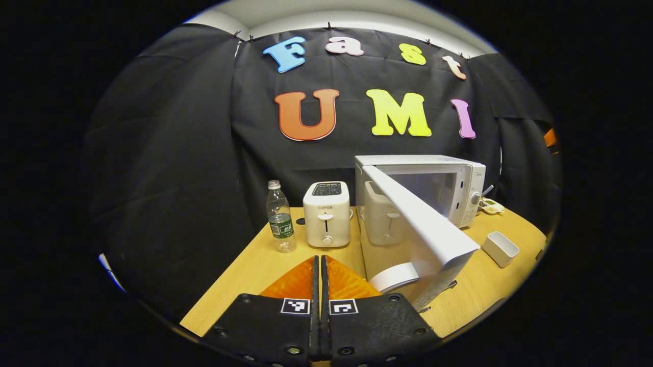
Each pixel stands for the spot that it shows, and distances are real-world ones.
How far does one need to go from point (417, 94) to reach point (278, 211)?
36.54 inches

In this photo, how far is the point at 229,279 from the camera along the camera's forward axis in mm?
260

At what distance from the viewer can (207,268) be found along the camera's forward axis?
1.576ft

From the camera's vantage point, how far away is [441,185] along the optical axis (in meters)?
0.440

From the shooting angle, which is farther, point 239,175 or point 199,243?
point 239,175

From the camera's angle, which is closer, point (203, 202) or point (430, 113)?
point (203, 202)

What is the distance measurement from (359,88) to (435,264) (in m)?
0.840

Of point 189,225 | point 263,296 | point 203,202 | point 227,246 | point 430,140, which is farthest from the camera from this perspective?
point 430,140

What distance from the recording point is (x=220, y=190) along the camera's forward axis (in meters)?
0.587

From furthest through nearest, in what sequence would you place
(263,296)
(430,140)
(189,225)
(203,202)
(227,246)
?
(430,140), (227,246), (203,202), (189,225), (263,296)

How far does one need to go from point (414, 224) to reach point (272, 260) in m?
0.358

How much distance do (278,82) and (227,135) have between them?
38.3cm

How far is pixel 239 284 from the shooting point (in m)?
0.251

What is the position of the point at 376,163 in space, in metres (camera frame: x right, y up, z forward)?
(0.124, 0.059, 0.373)

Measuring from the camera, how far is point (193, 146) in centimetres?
45.3

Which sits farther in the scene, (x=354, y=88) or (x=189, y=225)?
(x=354, y=88)

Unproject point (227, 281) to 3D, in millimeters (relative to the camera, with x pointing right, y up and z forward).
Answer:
(-213, -240, 252)

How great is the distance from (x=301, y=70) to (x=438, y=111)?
0.783 meters

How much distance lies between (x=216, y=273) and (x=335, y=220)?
0.649m

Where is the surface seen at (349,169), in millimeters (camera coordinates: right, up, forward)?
(113, 80, 720)

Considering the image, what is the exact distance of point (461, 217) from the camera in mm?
359

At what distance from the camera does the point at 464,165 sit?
1.095ft

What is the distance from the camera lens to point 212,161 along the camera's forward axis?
546 mm
